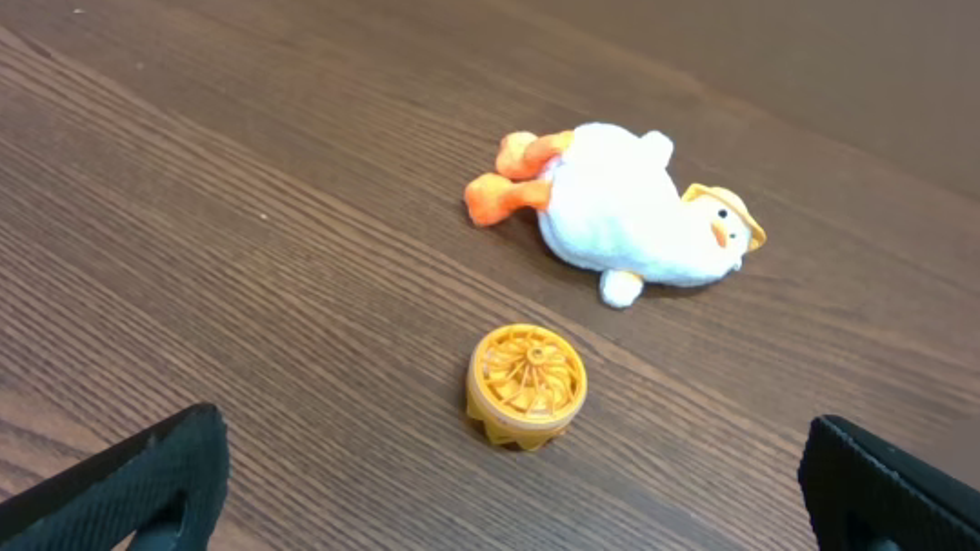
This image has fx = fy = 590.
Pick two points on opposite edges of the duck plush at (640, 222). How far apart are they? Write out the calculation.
Actual span ≈ 15.1 cm
Opposite edges: (504, 139), (724, 273)
Span in pixels = √((724 − 504)² + (273 − 139)²) = 258 px
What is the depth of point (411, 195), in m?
0.35
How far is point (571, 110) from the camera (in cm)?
47.9
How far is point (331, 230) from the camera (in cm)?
31.9
